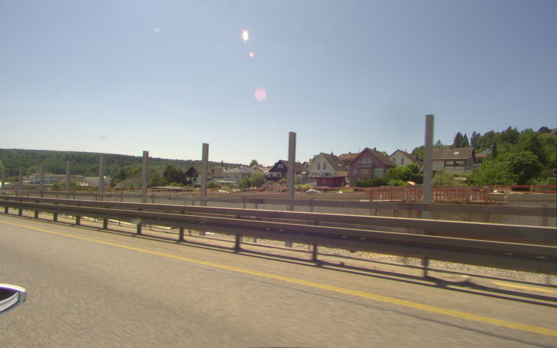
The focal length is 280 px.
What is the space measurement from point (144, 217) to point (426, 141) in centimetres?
880

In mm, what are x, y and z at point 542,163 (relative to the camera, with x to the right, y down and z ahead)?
(65625, -3728, 71020)

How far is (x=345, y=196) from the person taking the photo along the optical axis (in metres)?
32.6

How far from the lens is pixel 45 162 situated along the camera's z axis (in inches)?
966

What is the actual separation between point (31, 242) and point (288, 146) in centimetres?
844

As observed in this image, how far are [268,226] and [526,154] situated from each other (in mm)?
74849

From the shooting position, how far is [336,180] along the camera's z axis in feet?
237

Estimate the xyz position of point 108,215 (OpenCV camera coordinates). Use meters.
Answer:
(-5.52, 1.11, 9.21)

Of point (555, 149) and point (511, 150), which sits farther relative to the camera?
point (555, 149)

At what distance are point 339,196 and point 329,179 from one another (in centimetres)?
3859

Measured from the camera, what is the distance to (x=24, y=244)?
6982mm

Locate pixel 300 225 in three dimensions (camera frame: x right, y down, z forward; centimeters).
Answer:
(49, 102, 658)

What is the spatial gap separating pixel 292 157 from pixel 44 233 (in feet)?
28.0

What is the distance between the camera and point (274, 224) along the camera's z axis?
22.8 feet

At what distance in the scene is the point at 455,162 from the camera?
241 ft

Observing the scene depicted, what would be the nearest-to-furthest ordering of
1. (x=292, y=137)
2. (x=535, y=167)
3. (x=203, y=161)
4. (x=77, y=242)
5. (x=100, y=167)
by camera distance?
1. (x=77, y=242)
2. (x=292, y=137)
3. (x=203, y=161)
4. (x=100, y=167)
5. (x=535, y=167)

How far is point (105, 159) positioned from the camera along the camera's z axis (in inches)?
775

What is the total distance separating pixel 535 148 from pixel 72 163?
92.9 meters

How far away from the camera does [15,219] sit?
38.4ft

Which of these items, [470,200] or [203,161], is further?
[470,200]

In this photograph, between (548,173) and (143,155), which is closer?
(143,155)

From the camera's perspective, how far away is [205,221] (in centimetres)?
688

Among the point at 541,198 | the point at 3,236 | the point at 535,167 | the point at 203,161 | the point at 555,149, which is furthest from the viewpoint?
the point at 555,149
